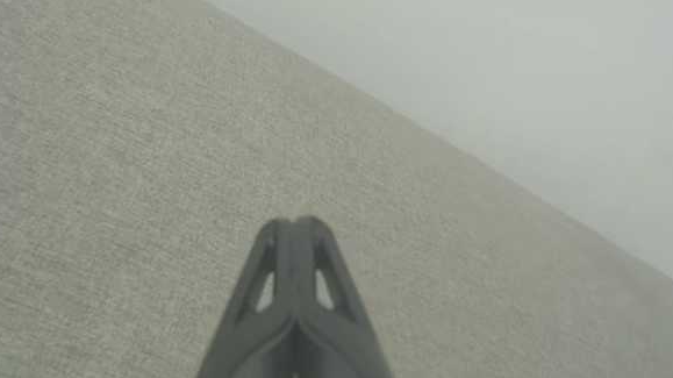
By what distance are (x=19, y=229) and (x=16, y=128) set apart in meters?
0.05

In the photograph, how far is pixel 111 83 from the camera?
28.6 centimetres

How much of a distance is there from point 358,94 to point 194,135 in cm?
18.6

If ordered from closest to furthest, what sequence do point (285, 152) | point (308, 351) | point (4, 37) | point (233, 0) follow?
point (308, 351)
point (4, 37)
point (285, 152)
point (233, 0)

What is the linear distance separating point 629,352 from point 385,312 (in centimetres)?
21.8

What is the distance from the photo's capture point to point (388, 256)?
31.2 cm

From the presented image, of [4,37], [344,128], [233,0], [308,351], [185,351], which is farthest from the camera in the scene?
[233,0]

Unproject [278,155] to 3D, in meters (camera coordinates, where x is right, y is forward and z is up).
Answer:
(-0.034, 0.323, 0.020)

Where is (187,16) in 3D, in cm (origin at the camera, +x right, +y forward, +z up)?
(-10.5, 39.7, 12.1)

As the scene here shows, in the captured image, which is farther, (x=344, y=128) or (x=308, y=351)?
(x=344, y=128)

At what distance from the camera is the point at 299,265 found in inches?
3.60

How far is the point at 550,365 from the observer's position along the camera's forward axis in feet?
1.08

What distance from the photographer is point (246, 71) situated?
14.97 inches

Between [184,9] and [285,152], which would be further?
[184,9]

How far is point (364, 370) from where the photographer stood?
0.07 m

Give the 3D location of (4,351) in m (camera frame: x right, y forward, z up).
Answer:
(-0.102, 0.170, -0.050)

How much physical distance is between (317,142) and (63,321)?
204 millimetres

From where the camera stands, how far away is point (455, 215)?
391 millimetres

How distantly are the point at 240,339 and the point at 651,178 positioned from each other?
30.83 inches

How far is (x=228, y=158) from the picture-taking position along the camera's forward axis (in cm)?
29.5

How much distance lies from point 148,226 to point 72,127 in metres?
0.06

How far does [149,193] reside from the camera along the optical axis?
0.25m
